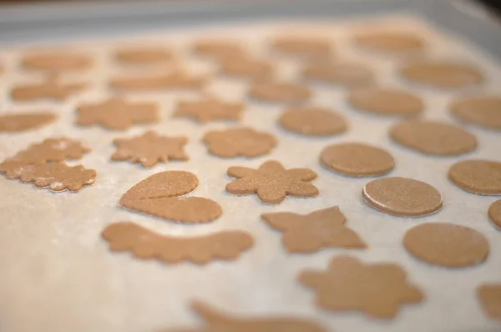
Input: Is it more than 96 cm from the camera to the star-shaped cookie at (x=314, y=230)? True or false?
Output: false
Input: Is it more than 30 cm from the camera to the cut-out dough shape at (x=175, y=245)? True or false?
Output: true
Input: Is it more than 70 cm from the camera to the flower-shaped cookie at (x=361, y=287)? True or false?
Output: false
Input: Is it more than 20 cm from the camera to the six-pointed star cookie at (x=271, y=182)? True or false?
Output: true
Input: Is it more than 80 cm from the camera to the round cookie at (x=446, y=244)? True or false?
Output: false
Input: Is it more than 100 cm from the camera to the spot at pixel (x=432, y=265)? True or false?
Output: false
